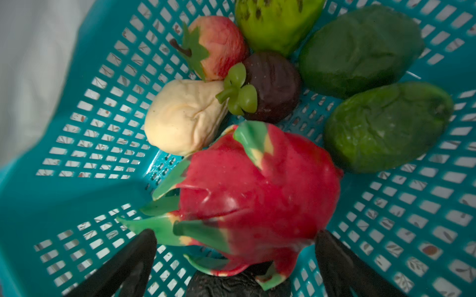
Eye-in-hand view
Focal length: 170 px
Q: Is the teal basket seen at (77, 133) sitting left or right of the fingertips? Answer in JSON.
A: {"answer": "left"}
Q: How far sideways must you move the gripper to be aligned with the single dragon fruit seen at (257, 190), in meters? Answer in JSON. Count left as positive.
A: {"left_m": -0.012}
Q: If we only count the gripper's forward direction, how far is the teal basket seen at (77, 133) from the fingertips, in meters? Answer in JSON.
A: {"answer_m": 0.078}
